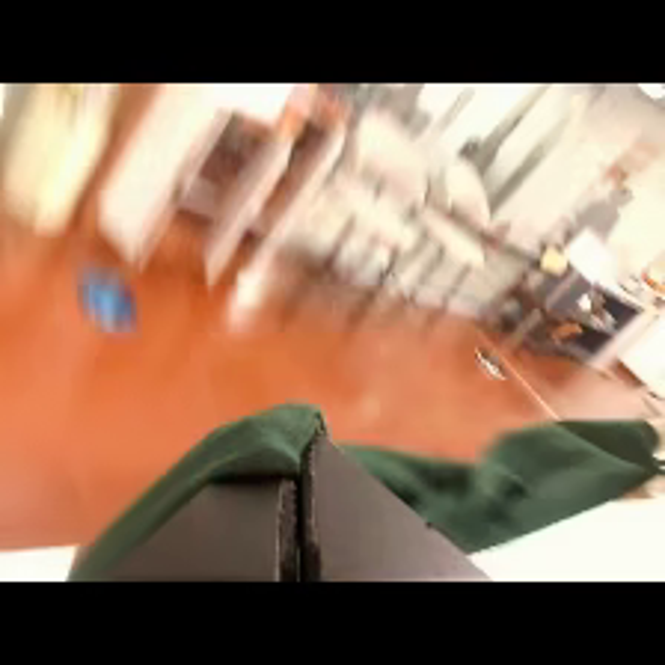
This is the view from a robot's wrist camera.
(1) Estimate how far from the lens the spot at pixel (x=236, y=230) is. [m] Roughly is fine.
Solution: 2.59 m
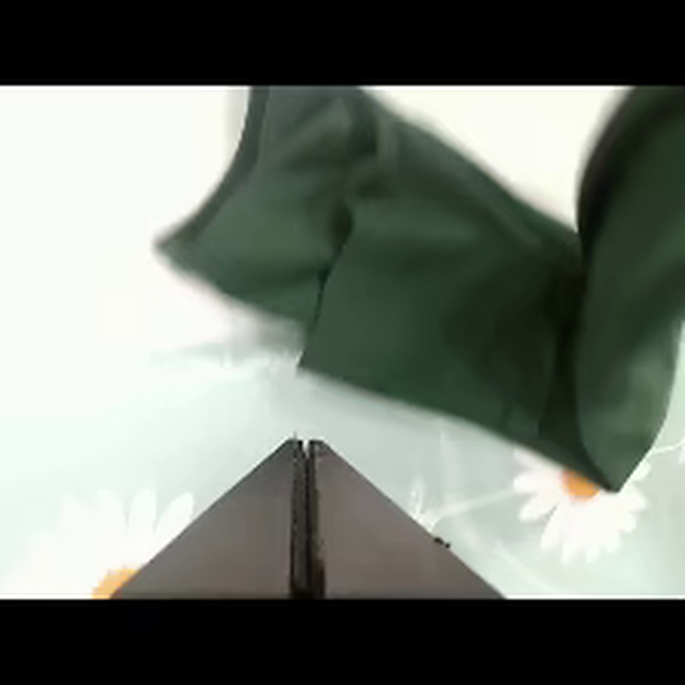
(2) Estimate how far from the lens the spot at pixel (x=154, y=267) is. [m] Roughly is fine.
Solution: 0.40 m
